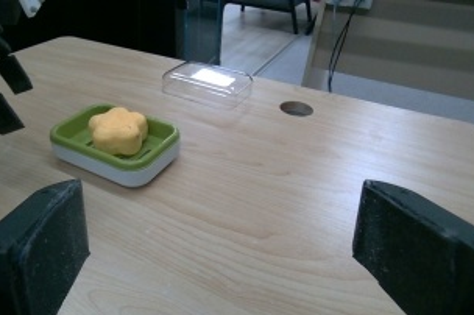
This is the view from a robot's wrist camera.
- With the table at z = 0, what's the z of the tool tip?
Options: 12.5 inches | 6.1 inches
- 6.1 inches
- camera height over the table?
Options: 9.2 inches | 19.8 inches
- 9.2 inches
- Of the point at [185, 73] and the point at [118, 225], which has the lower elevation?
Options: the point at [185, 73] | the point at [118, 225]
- the point at [118, 225]
